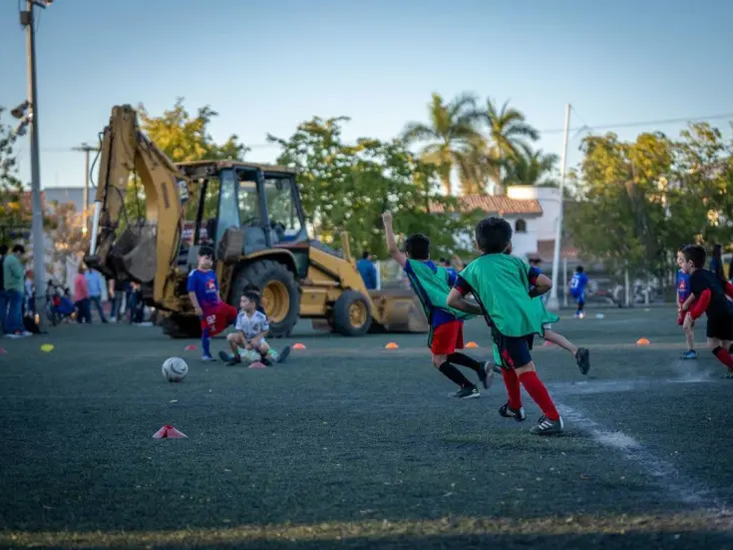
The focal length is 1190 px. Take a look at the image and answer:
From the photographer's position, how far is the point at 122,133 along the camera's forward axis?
21.9m

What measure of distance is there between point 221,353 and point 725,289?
667cm

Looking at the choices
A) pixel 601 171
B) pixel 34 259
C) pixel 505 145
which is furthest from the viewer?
pixel 505 145

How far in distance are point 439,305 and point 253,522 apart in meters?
5.99

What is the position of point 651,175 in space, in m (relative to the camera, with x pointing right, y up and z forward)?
(13.91, 4.86, 57.90)

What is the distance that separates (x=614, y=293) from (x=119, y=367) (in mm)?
43401

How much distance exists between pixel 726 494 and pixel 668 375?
7557 mm

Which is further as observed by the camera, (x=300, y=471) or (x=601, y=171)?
(x=601, y=171)

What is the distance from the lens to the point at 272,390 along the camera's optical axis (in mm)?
12067

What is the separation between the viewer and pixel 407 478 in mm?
6279

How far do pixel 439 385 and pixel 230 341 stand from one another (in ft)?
14.6

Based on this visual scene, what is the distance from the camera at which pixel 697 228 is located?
55.6 metres

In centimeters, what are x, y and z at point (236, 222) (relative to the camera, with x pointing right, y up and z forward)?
(-248, 101, 2284)

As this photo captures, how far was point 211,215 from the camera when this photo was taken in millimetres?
23162

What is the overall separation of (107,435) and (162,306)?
14005mm

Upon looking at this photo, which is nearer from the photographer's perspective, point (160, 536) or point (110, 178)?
point (160, 536)

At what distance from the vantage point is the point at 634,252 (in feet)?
183

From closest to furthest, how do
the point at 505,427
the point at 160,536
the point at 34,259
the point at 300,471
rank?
the point at 160,536 → the point at 300,471 → the point at 505,427 → the point at 34,259

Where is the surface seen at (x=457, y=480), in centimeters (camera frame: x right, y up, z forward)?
(47, -106, 616)

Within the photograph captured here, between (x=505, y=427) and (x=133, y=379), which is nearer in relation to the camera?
(x=505, y=427)

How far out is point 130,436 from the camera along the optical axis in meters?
8.35

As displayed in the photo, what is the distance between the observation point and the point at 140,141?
22113mm

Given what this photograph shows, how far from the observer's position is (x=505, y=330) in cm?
815
